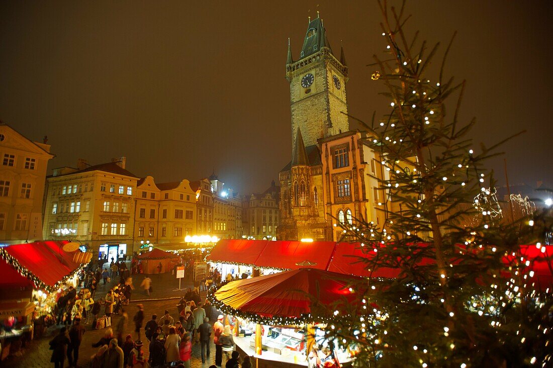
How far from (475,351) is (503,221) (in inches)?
97.9

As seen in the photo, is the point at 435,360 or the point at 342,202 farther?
the point at 342,202

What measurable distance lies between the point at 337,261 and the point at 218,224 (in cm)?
4597

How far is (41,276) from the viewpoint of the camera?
914 centimetres

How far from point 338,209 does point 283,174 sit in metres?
10.5

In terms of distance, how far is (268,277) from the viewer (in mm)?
9227

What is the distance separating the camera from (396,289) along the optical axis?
3629 millimetres

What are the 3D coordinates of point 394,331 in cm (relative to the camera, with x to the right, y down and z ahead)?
(153, 191, 336)

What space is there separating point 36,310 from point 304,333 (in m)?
11.5

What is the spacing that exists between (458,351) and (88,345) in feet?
43.2

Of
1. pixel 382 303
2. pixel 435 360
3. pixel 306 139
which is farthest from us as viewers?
pixel 306 139

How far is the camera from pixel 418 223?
377 centimetres

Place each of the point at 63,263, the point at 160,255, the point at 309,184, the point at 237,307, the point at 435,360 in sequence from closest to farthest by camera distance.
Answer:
the point at 435,360 < the point at 237,307 < the point at 63,263 < the point at 160,255 < the point at 309,184

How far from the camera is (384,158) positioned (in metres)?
4.61

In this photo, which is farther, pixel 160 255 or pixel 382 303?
pixel 160 255

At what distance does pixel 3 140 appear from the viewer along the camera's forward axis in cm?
2445

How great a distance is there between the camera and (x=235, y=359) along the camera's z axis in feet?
22.8

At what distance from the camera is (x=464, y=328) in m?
2.94

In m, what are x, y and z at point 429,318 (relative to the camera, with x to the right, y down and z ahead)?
(1.79, 1.58, 3.03)

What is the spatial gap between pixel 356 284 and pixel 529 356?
1.95 metres

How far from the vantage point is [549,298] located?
116 inches

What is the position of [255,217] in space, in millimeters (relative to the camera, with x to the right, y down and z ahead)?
(-6129, 9590, 74188)

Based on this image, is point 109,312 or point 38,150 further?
point 38,150
